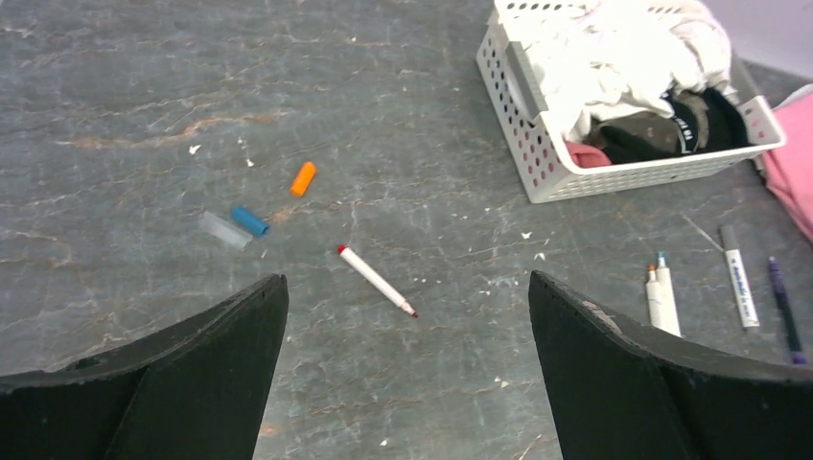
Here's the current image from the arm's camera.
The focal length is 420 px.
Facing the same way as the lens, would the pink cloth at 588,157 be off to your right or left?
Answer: right
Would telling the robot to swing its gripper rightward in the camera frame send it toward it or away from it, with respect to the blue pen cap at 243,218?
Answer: away from it
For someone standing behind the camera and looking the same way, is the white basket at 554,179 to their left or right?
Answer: right
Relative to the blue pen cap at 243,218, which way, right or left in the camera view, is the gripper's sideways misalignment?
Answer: right
